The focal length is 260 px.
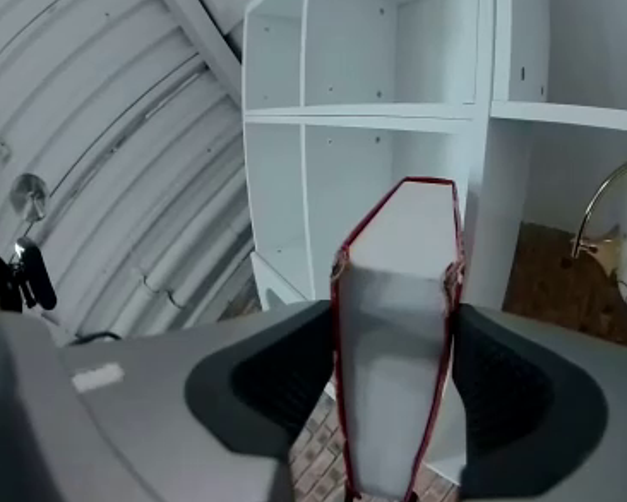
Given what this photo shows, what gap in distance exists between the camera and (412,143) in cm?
50.2

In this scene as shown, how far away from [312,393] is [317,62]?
0.466 meters

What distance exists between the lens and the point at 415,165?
0.518 metres

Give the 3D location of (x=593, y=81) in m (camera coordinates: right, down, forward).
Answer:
(0.551, -0.320, 0.241)

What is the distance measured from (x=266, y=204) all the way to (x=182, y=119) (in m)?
1.107

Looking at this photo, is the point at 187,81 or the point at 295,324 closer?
the point at 295,324

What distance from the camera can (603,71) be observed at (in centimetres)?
20.9

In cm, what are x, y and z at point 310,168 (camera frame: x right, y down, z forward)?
(-0.9, -14.8, 46.5)

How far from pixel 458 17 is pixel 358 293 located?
545 mm

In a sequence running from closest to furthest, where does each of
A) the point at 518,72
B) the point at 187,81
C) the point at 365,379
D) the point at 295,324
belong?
1. the point at 295,324
2. the point at 365,379
3. the point at 518,72
4. the point at 187,81

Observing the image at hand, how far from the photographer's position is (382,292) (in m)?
0.092

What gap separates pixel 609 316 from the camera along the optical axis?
479mm

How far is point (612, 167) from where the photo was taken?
0.361 m

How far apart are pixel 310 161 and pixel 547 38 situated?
44.7 centimetres

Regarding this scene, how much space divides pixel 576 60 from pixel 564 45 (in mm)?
43

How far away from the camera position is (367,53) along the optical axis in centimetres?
41.6

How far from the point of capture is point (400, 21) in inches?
15.95

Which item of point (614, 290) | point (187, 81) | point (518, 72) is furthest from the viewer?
point (187, 81)

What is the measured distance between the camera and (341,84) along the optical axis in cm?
42.1

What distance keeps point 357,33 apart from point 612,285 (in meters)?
1.052

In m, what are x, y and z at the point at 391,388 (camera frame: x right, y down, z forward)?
(0.029, 0.059, 0.106)

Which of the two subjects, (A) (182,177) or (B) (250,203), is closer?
(B) (250,203)
